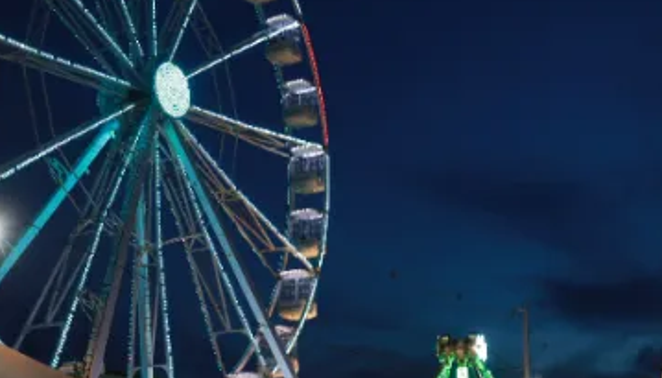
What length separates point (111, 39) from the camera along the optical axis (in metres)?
26.6

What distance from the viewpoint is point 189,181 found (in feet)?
93.3

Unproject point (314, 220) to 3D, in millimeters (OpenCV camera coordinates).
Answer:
(-542, 1015, 33522)

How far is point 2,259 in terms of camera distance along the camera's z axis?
76.7 ft

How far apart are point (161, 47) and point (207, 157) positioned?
3413mm

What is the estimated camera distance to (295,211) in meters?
33.7

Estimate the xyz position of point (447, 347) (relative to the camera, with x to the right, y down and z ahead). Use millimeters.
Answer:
(7390, 10071, 65642)

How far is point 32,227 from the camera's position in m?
23.8

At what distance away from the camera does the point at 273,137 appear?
3275cm

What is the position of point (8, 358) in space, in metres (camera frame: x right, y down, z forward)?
(-6.46, 3.39, 20.70)

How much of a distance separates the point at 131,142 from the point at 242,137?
5.56m

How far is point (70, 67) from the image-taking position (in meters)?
25.2

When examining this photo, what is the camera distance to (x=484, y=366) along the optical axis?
66.5m

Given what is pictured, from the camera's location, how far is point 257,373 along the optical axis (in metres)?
33.7
